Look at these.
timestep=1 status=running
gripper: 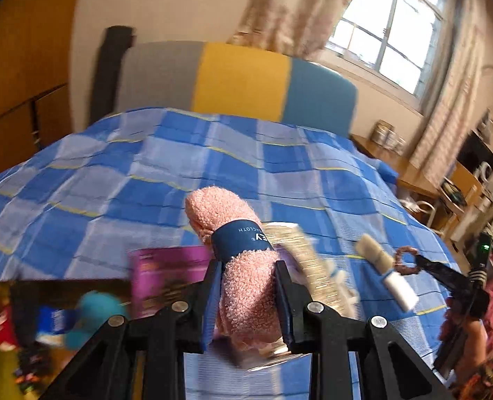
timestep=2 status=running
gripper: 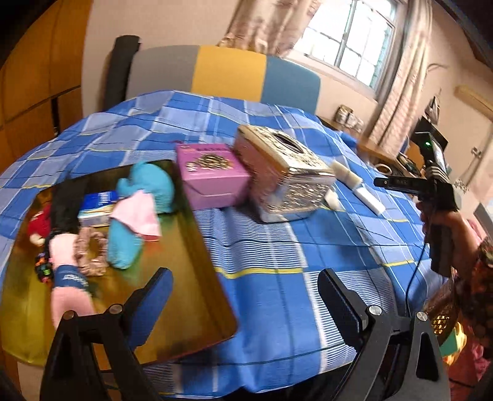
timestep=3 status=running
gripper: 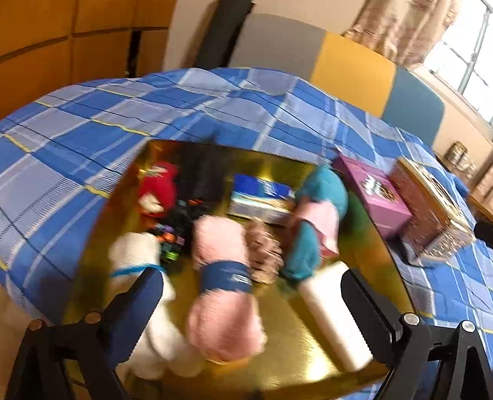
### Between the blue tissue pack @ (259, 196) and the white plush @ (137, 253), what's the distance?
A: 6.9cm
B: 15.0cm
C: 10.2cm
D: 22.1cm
B

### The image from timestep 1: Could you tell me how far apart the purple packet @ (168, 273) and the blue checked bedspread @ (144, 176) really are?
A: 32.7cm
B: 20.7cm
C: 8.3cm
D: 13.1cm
A

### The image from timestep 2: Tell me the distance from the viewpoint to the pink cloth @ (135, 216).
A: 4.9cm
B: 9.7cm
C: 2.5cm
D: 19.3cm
D

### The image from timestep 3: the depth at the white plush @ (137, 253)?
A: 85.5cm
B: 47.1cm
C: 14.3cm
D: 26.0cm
C

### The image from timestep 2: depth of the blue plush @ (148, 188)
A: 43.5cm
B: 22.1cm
B

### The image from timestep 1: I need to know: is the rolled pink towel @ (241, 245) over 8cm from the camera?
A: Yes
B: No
A

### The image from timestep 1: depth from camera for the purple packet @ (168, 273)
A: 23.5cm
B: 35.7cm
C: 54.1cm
A

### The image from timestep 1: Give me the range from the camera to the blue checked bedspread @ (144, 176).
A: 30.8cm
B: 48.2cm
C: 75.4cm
B

